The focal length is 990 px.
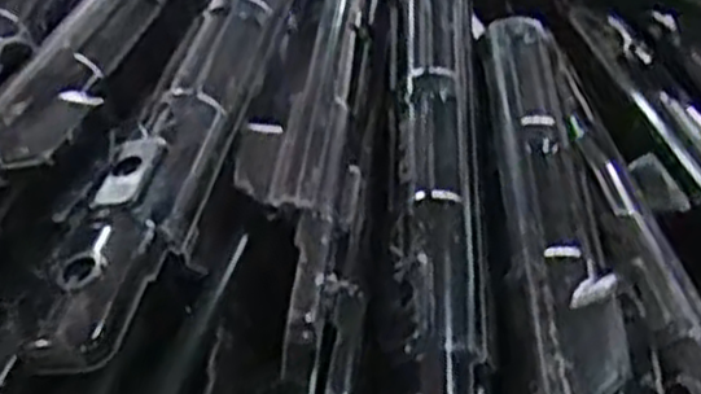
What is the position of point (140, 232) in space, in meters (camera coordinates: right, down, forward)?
(-0.052, 0.009, 0.242)

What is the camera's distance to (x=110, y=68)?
0.945ft

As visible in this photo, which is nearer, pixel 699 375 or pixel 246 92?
pixel 699 375

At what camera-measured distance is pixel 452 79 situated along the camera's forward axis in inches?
12.22

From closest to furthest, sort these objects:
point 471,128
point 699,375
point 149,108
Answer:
1. point 699,375
2. point 149,108
3. point 471,128

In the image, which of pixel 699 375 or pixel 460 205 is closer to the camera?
pixel 699 375

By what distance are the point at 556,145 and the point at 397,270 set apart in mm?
67

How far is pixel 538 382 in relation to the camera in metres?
0.239

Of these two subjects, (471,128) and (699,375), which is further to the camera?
(471,128)

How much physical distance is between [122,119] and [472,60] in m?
0.116

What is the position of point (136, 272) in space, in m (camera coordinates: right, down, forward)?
(-0.052, 0.018, 0.236)

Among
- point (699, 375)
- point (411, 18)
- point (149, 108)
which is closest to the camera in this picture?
point (699, 375)

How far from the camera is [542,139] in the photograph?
0.295 meters

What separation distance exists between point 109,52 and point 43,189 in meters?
0.053

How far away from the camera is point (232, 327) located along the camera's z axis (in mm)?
273

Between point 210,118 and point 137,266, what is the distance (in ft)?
0.196

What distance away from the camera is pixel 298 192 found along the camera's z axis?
263 millimetres

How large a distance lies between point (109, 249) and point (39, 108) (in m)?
0.050

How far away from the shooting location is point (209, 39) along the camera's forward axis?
303 mm

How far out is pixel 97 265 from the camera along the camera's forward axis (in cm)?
23.4

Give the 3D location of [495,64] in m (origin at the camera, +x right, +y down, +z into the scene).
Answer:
(0.046, -0.042, 0.319)

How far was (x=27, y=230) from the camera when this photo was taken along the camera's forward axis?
0.258 metres

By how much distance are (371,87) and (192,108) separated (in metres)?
0.062
